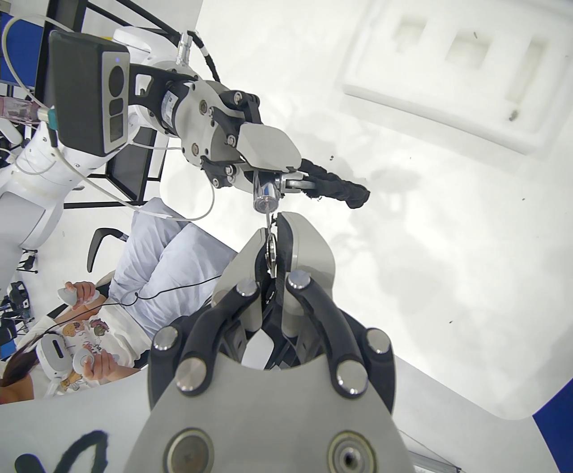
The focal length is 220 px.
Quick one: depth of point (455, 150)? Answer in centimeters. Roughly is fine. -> 33 cm
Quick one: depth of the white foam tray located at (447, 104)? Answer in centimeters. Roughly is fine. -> 30 cm
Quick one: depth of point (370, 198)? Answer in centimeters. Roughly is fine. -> 40 cm
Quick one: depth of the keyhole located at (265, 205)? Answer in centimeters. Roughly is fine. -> 16 cm
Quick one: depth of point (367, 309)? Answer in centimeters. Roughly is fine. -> 42 cm
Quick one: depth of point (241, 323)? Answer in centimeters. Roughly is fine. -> 8 cm
